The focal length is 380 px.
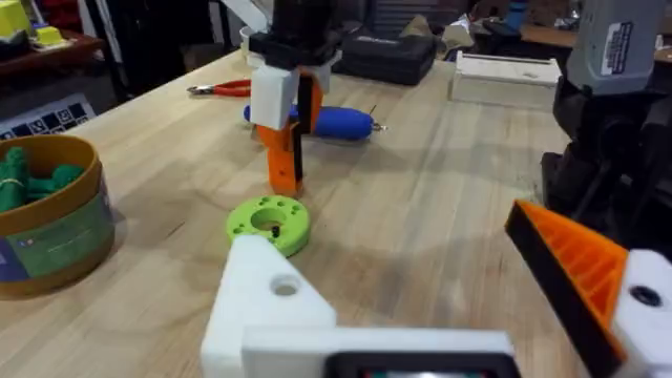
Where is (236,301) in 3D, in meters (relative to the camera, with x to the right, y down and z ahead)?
(-0.031, 0.035, 0.124)

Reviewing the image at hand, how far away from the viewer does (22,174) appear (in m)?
0.354

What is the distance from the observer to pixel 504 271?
381 millimetres

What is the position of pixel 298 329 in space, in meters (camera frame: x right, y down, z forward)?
(-0.009, 0.037, 0.104)

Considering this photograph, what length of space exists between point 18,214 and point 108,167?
24.5 cm

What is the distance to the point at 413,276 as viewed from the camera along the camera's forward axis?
37.2cm

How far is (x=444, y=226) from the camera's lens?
43.3 centimetres

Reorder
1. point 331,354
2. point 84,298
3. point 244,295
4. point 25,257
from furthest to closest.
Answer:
point 84,298, point 25,257, point 244,295, point 331,354

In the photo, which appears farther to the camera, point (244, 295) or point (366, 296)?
point (366, 296)

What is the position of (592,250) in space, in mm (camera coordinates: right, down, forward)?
(114, 25, 167)

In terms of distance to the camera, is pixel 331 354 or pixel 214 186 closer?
pixel 331 354

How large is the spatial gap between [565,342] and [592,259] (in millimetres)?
199

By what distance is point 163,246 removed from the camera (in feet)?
1.315

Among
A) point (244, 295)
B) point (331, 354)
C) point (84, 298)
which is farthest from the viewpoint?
point (84, 298)

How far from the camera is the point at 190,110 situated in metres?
0.669

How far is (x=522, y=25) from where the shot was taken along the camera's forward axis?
1.626 metres

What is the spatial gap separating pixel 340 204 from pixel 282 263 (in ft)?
1.054

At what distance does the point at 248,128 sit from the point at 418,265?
0.370m

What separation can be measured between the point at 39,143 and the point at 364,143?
1.314 ft

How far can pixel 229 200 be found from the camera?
0.466 meters

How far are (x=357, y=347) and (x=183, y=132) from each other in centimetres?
57.6

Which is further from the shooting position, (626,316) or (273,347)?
(626,316)

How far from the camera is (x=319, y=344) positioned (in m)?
0.099
